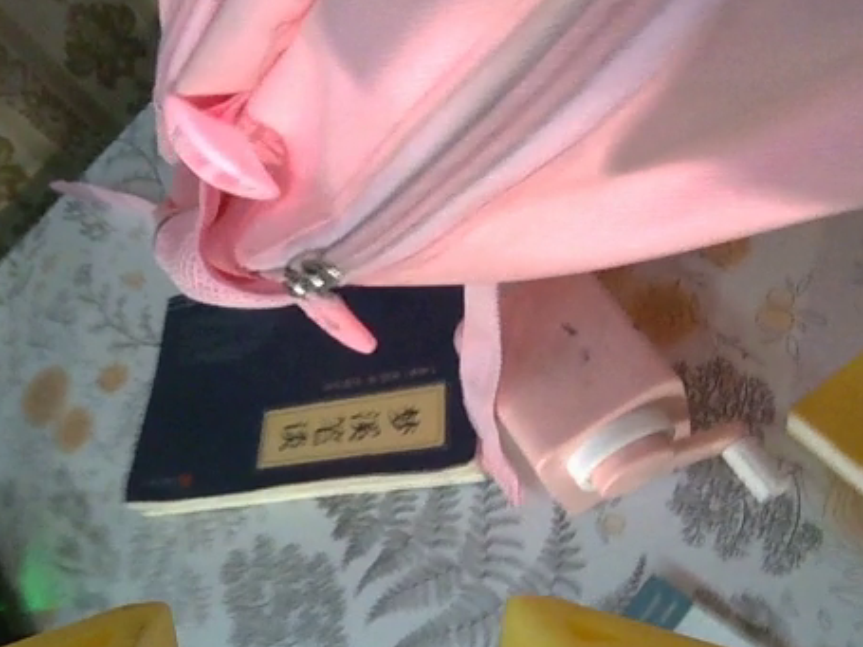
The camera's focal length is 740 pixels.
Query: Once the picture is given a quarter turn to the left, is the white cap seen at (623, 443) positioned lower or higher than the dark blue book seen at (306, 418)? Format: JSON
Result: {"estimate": "higher"}
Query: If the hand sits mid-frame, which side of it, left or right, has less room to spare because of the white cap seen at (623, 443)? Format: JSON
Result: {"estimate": "right"}
